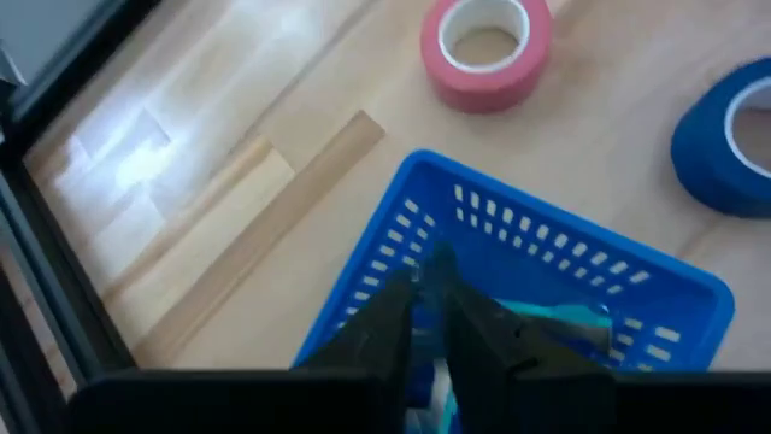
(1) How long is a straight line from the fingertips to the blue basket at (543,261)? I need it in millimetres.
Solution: Roughly 113 millimetres
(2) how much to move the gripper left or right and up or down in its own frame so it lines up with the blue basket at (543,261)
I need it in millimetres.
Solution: Right 69 millimetres; down 32 millimetres
